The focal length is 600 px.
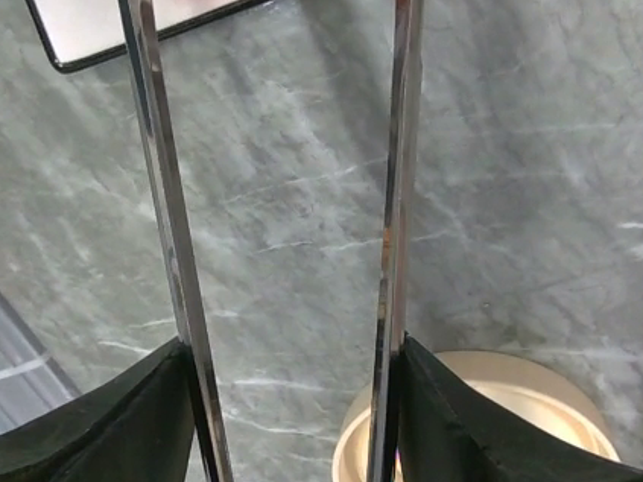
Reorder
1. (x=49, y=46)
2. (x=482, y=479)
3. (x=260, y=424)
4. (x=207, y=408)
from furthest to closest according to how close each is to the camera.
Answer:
(x=260, y=424)
(x=49, y=46)
(x=207, y=408)
(x=482, y=479)

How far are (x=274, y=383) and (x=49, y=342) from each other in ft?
0.361

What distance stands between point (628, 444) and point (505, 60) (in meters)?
0.165

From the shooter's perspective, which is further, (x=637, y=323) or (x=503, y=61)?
(x=637, y=323)

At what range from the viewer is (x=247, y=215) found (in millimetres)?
226

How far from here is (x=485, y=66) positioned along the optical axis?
0.187 metres

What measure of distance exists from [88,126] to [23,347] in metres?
0.125

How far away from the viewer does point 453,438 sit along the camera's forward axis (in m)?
0.082

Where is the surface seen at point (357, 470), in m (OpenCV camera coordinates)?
(0.016, 0.103, 0.262)

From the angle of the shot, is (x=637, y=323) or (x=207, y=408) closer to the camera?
(x=207, y=408)

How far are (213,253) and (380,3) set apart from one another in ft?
0.364

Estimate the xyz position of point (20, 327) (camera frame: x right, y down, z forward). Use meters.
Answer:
(-0.142, 0.041, 0.277)

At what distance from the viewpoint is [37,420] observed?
90 mm

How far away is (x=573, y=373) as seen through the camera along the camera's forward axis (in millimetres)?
230

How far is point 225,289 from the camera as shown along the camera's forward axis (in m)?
0.244

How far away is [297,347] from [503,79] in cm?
13.2

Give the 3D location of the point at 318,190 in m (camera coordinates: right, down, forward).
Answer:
(-0.001, -0.018, 0.217)

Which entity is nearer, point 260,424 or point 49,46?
point 49,46

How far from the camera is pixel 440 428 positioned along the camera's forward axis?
0.089 metres

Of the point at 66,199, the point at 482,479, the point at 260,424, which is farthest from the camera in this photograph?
the point at 260,424

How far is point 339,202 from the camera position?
217mm

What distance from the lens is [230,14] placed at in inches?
6.98

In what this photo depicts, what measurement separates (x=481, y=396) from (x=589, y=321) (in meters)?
0.138
